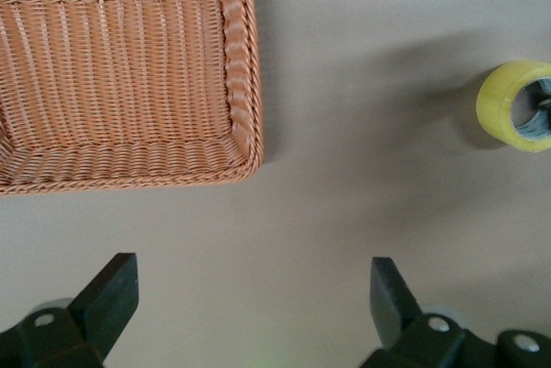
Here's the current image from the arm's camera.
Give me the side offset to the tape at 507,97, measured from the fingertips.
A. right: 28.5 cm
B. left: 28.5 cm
A. right: 28.5 cm
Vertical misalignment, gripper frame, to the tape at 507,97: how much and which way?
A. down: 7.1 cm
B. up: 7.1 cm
B. up: 7.1 cm
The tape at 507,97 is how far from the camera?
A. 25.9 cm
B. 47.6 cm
B. 47.6 cm
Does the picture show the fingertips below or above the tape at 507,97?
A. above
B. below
B. below
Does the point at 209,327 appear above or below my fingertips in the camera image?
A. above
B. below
B. below
